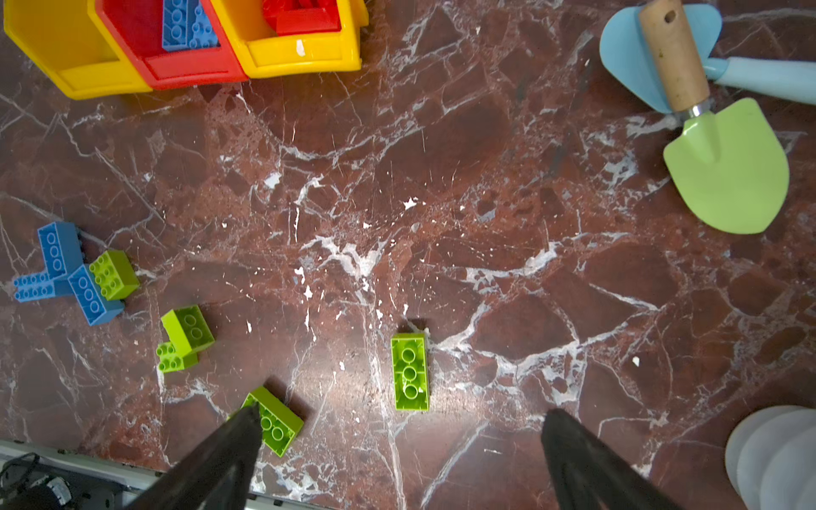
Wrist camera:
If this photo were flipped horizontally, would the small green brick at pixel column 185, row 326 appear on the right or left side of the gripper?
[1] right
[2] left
1
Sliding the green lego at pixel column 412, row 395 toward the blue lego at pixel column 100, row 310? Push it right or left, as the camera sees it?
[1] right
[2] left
2
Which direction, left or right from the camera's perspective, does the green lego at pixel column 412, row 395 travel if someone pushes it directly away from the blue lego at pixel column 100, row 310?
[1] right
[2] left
1
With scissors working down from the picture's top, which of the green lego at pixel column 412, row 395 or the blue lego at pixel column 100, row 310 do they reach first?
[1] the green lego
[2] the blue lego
2
